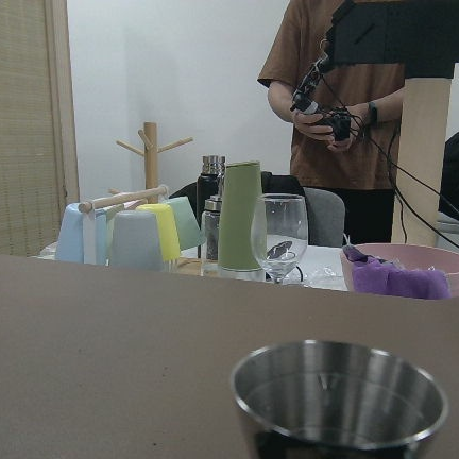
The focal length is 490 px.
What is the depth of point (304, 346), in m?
0.132
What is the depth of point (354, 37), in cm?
105.6
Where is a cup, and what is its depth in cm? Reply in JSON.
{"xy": [341, 419], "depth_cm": 13.4}
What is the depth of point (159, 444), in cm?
27.5
